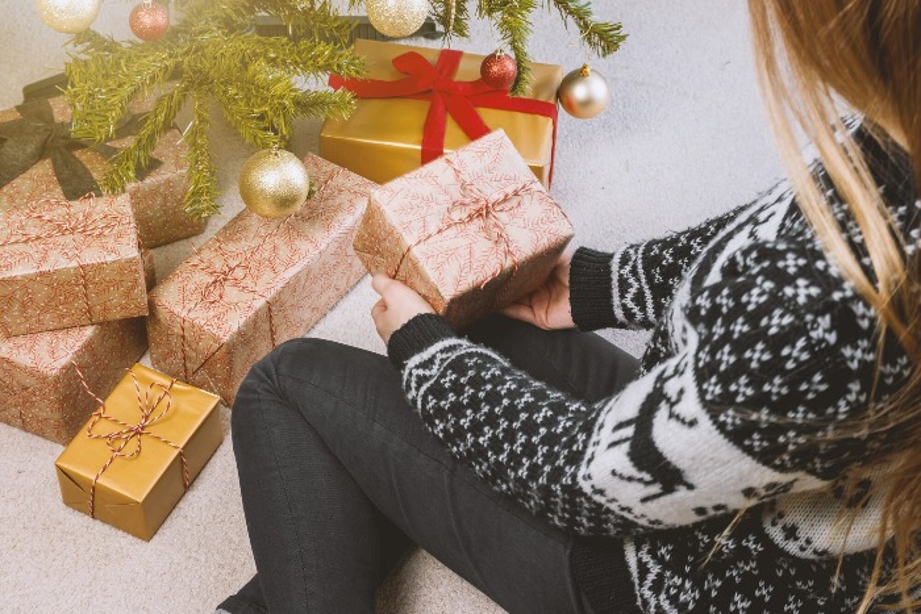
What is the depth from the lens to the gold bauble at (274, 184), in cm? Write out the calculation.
Opposite edges: (238, 183), (310, 183)
Real size parallel to the image plane ≈ 9.3 cm
Size in the image = 310 - 238 = 72 px
Focal length ≈ 870 px
Depth = focal length * real size / size in the image = 870 * 9.3 / 72 = 112.4 cm
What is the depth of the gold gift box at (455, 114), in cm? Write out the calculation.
Opposite edges: (320, 129), (555, 156)
Real size parallel to the image plane ≈ 36.9 cm
Size in the image = sqrt((555 - 320)^2 + (156 - 129)^2) = 237 px
Depth = focal length * real size / size in the image = 870 * 36.9 / 237 = 135.5 cm
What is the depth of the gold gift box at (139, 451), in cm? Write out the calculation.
Opposite edges: (190, 384), (91, 518)
Real size parallel to the image plane ≈ 20.5 cm
Size in the image = sqrt((190 - 91)^2 + (518 - 384)^2) = 167 px
Depth = focal length * real size / size in the image = 870 * 20.5 / 167 = 106.8 cm
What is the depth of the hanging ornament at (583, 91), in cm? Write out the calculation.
Opposite edges: (565, 75), (602, 112)
Real size parallel to the image plane ≈ 8.3 cm
Size in the image = sqrt((602 - 565)^2 + (112 - 75)^2) = 52 px
Depth = focal length * real size / size in the image = 870 * 8.3 / 52 = 138.9 cm
